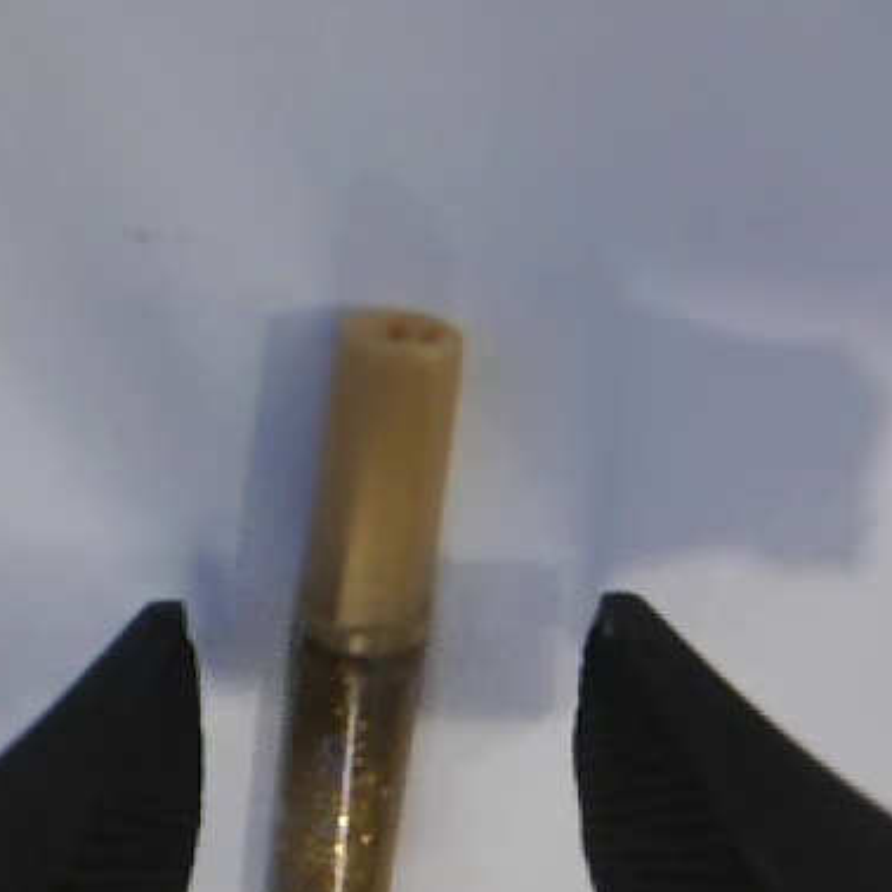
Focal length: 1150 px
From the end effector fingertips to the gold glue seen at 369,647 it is 0.6 cm.
